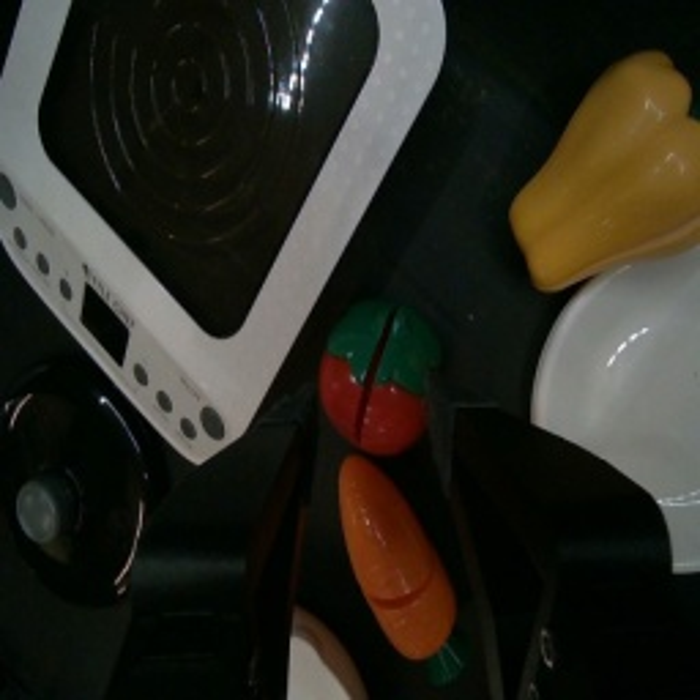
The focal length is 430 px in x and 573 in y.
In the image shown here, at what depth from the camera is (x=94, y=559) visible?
241mm

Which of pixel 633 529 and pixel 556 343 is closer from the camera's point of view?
pixel 633 529

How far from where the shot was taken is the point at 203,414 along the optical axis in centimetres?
19.1

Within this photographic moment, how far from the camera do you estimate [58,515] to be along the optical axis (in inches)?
8.82

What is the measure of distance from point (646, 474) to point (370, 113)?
0.530 ft

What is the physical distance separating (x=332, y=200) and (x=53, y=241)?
0.131 meters

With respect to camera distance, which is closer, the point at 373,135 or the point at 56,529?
the point at 373,135

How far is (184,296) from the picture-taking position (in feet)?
0.610

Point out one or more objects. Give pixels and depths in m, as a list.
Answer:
- yellow pepper [608, 170]: 0.141 m
- white bowl [643, 370]: 0.178 m
- white scale [220, 165]: 0.177 m
- strawberry [378, 378]: 0.166 m
- orange carrot [389, 561]: 0.180 m
- pot lid [56, 479]: 0.228 m

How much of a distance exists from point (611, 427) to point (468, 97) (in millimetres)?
123

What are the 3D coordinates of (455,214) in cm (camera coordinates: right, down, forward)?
(4.6, -4.5, 19.1)

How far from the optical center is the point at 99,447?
23.0cm

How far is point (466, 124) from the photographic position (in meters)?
0.186

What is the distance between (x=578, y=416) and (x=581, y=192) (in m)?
0.075

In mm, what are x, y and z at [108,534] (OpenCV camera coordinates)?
(-136, 78, 237)

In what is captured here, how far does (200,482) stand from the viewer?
3.43 inches

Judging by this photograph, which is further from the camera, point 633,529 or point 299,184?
point 299,184

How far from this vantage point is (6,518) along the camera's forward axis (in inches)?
10.04
